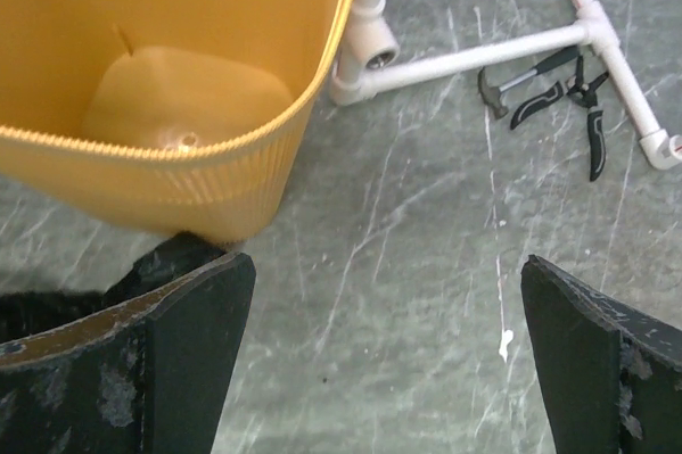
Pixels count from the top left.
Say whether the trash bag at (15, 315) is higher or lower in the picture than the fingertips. The trash bag at (15, 315) is lower in the picture.
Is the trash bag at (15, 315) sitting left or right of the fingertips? Easy: left.
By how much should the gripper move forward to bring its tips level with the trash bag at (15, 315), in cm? Still 8.5 centimeters.
